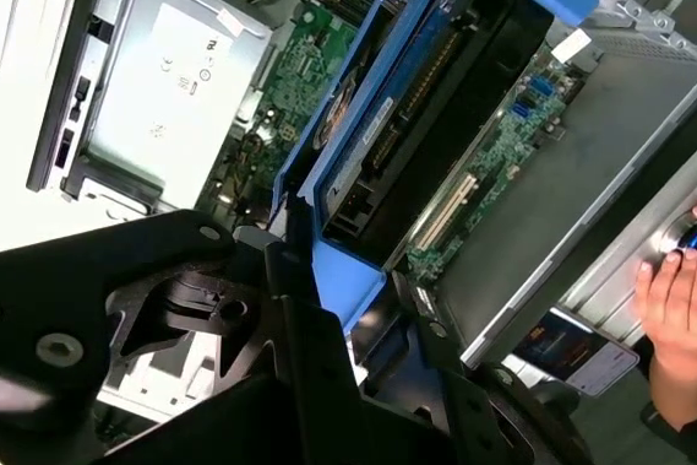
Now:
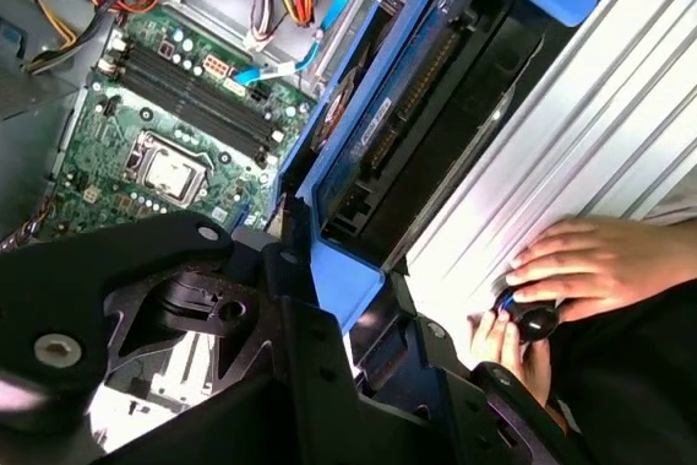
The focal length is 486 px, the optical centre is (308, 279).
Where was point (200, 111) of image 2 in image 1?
hidden
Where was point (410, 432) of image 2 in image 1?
on the gripper
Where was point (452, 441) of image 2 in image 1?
on the gripper
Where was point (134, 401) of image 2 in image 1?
hidden
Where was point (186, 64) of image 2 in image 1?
out of view
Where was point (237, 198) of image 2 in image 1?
hidden
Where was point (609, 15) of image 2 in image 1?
out of view
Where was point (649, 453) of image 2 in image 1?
out of view
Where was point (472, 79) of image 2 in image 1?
moved
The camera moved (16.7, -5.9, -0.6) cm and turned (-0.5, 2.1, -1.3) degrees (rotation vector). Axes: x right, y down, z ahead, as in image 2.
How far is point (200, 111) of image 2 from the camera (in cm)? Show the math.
Same point in image 1: hidden, so can't triangulate
Depth ~ 40.8 cm
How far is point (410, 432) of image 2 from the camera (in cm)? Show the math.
Same point in image 1: it moves with the camera, so can't triangulate
Depth ~ 8.8 cm
